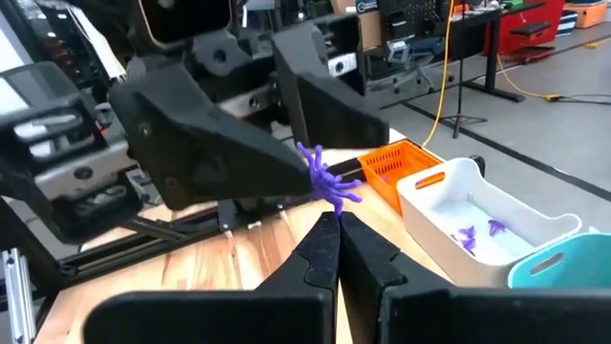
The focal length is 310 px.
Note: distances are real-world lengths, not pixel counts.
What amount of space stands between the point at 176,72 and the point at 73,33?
3.624m

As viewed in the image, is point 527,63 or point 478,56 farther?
point 478,56

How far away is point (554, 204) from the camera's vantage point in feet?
5.308

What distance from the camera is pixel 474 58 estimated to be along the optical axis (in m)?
3.809

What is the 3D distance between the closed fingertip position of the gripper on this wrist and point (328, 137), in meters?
0.045

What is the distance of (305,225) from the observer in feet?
1.834

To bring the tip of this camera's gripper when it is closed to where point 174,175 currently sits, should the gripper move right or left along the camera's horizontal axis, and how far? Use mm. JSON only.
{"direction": "left", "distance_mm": 68}

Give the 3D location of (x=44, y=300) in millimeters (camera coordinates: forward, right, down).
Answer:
(520, -455, 220)

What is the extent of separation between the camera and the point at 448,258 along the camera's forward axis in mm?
387

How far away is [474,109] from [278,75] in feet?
9.942

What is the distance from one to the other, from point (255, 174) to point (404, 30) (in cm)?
229.2

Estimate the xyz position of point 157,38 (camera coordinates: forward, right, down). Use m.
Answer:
(0.146, -0.074, -0.063)

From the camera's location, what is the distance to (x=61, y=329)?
18.22 inches

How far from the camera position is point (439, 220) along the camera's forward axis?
49.8 centimetres

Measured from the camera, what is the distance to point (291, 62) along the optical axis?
140mm

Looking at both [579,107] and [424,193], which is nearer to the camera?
[424,193]

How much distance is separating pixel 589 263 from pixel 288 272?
16.54 inches

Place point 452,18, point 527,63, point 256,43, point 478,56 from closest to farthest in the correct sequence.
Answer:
point 256,43
point 452,18
point 527,63
point 478,56

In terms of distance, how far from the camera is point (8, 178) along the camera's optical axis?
109 millimetres

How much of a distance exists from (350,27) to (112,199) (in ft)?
0.532

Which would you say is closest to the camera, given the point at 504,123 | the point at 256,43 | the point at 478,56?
the point at 256,43

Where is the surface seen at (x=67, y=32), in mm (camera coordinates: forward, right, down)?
(2771, -2219, -1266)

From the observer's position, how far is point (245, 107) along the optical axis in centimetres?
15.9

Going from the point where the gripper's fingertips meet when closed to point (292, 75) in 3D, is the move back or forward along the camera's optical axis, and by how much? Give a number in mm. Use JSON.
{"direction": "forward", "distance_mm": 32}

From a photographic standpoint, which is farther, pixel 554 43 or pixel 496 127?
pixel 554 43

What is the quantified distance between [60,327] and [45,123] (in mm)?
518

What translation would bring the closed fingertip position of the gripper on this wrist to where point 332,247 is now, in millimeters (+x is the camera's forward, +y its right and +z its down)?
(-33, -5, 0)
